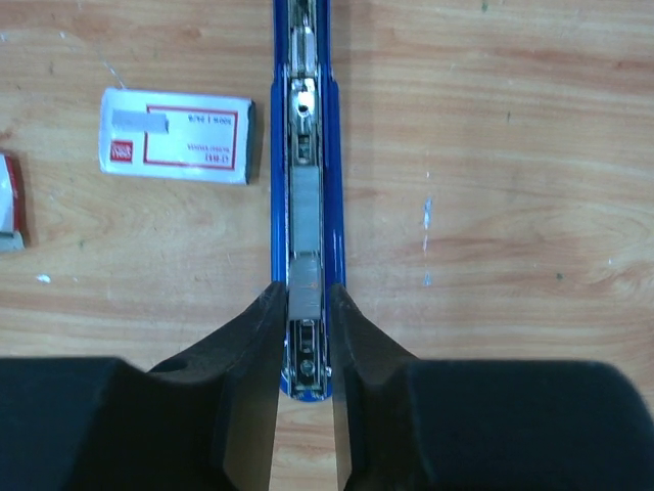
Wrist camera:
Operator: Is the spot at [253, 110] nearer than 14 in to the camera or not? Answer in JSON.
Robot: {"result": true}
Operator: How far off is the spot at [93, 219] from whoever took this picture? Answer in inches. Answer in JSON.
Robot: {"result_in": 7.7}
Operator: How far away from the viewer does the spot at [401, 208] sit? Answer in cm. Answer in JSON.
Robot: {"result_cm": 19.3}
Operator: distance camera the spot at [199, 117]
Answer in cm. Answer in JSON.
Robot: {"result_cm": 18.1}
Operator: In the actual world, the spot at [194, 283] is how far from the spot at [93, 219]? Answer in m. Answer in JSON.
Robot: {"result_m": 0.060}
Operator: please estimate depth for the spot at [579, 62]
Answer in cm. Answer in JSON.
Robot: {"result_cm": 19.1}
